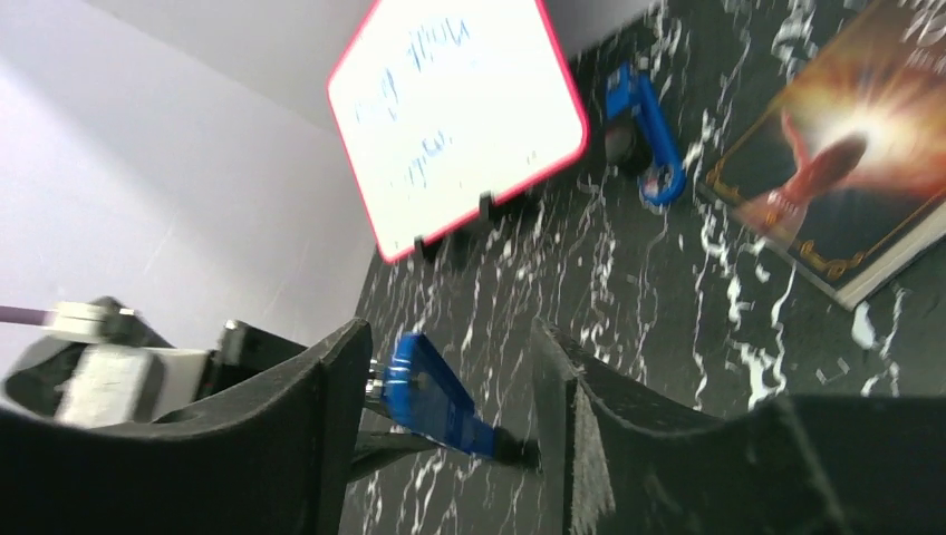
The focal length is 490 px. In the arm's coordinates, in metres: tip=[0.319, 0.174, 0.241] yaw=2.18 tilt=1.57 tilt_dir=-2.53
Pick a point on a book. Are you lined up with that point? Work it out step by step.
Book: at (829, 178)
Going straight down, the gripper lands at: (791, 467)
Gap right in the picture ~ 0.090 m
Gap up in the picture ~ 0.140 m
Picture right, in the arm's axes = (cos(yaw), sin(yaw)) = (cos(2.18), sin(2.18)) = (-0.572, 0.820)
Picture up, in the arm's axes = (-sin(yaw), cos(yaw)) = (-0.820, -0.572)
Move = gap right * picture right + gap up * picture up = 0.090 * (-0.572, 0.820) + 0.140 * (-0.820, -0.572) = (-0.166, -0.006) m
New position = tip + move = (0.319, 0.174) + (-0.166, -0.006) = (0.153, 0.168) m
Length of the move = sqrt((-0.166)**2 + (-0.006)**2) = 0.166 m
Lined up (within 0.02 m)? 0.166 >= 0.02, so no
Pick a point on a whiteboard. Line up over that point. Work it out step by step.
Whiteboard: at (454, 100)
Going straight down, the gripper lands at: (791, 467)
Gap right in the picture ~ -0.132 m
Gap up in the picture ~ 0.404 m
Picture right, in the arm's axes = (cos(yaw), sin(yaw)) = (cos(2.18), sin(2.18)) = (-0.572, 0.820)
Picture up, in the arm's axes = (-sin(yaw), cos(yaw)) = (-0.820, -0.572)
Move = gap right * picture right + gap up * picture up = -0.132 * (-0.572, 0.820) + 0.404 * (-0.820, -0.572) = (-0.256, -0.339) m
New position = tip + move = (0.319, 0.174) + (-0.256, -0.339) = (0.063, -0.165) m
Length of the move = sqrt((-0.256)**2 + (-0.339)**2) = 0.425 m
Lined up already (within 0.02 m)? 0.425 >= 0.02, so no
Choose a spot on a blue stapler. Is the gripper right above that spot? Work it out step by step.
Blue stapler: at (631, 100)
Going straight down, the gripper lands at: (791, 467)
Gap right in the picture ~ 0.014 m (measured in the arm's xy plane; from this camera angle, the point appears left of the landing spot)
Gap up in the picture ~ 0.290 m
Picture right, in the arm's axes = (cos(yaw), sin(yaw)) = (cos(2.18), sin(2.18)) = (-0.572, 0.820)
Picture up, in the arm's axes = (-sin(yaw), cos(yaw)) = (-0.820, -0.572)
Move = gap right * picture right + gap up * picture up = 0.014 * (-0.572, 0.820) + 0.290 * (-0.820, -0.572) = (-0.246, -0.154) m
New position = tip + move = (0.319, 0.174) + (-0.246, -0.154) = (0.073, 0.020) m
Length of the move = sqrt((-0.246)**2 + (-0.154)**2) = 0.290 m
Lined up (within 0.02 m)? 0.290 >= 0.02, so no
